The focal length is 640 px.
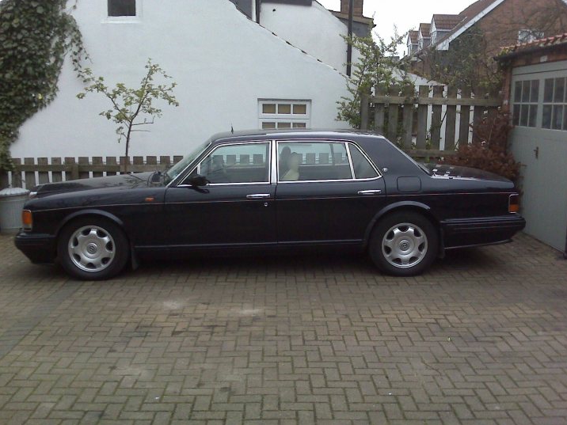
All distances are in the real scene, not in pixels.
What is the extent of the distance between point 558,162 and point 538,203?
769mm

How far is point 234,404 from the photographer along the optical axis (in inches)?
163

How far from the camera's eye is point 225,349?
502cm

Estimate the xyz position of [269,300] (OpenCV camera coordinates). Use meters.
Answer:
(-0.13, 0.85, 6.20)

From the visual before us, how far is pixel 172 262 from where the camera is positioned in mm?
7584

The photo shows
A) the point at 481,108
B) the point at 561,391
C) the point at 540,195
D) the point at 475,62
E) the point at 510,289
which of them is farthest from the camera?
the point at 475,62

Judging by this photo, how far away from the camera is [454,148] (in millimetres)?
10129

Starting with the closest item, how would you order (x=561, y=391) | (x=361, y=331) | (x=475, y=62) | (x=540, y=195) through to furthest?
1. (x=561, y=391)
2. (x=361, y=331)
3. (x=540, y=195)
4. (x=475, y=62)

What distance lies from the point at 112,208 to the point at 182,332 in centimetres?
191

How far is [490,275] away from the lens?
7052mm

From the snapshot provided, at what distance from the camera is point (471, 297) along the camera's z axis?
6.29 metres

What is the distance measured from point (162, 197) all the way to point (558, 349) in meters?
4.02

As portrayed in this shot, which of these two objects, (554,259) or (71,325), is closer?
(71,325)

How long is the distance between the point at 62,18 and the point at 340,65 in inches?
392

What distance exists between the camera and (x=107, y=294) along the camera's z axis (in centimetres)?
641

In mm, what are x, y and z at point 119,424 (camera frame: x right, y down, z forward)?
(-996, 1292, 3895)

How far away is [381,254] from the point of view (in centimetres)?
685

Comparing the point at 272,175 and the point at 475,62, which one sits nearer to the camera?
the point at 272,175

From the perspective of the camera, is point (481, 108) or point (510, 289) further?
point (481, 108)

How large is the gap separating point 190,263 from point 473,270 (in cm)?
326

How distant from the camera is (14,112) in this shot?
11.0 m

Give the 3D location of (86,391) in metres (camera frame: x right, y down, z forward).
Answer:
(-1.33, 1.21, 4.31)

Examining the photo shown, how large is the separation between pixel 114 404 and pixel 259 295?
2399 mm
